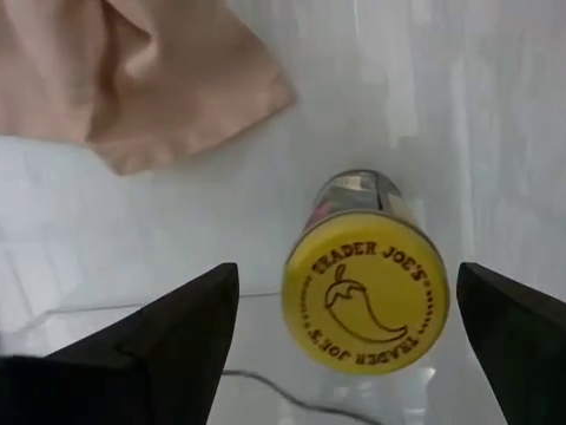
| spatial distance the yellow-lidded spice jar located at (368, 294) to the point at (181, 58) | 14.2 cm. |
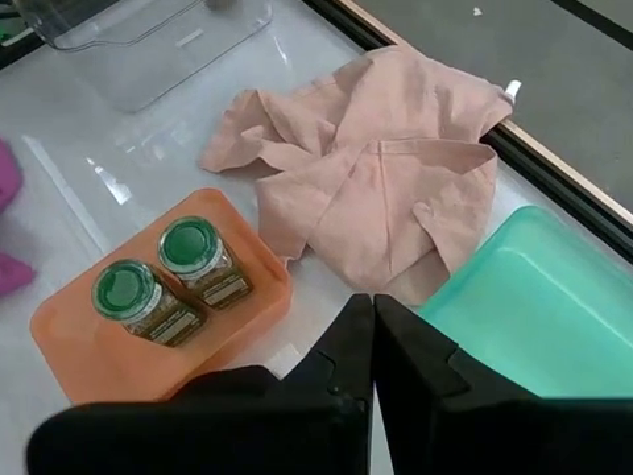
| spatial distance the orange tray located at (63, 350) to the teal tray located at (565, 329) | 42.2 cm. |
